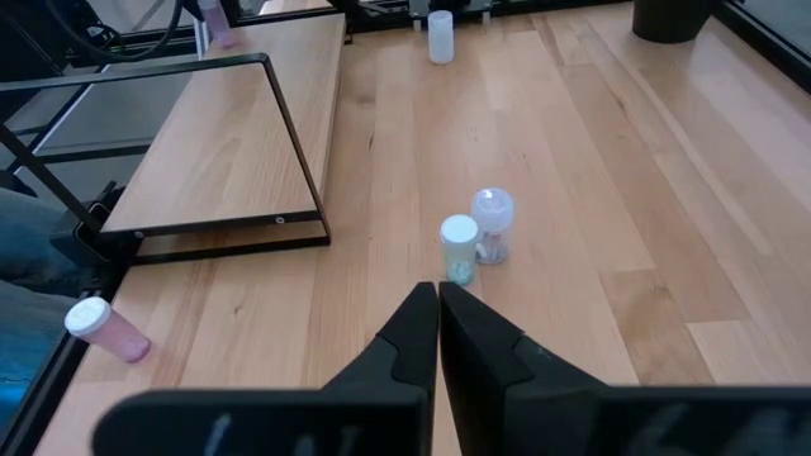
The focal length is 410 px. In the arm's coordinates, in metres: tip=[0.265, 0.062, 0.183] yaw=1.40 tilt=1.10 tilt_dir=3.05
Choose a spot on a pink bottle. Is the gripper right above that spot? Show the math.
Pink bottle: at (96, 323)
Going straight down, the gripper lands: below the picture
Error right in the picture ≈ -0.248 m
Error up in the picture ≈ 0.080 m
Picture right, in the arm's axes = (cos(yaw), sin(yaw)) = (cos(1.40), sin(1.40)) = (0.170, 0.985)
Picture up, in the arm's axes = (-sin(yaw), cos(yaw)) = (-0.985, 0.170)
Move = error right × picture right + error up × picture up = -0.248 × (0.170, 0.985) + 0.080 × (-0.985, 0.170) = (-0.121, -0.231) m
Target = tip + move = (0.265, 0.062) + (-0.121, -0.231) = (0.144, -0.169) m
Length of the move = √((-0.121)² + (-0.231)²) = 0.261 m
Lined up (within 0.02 m)? 0.261 ≥ 0.02, so no
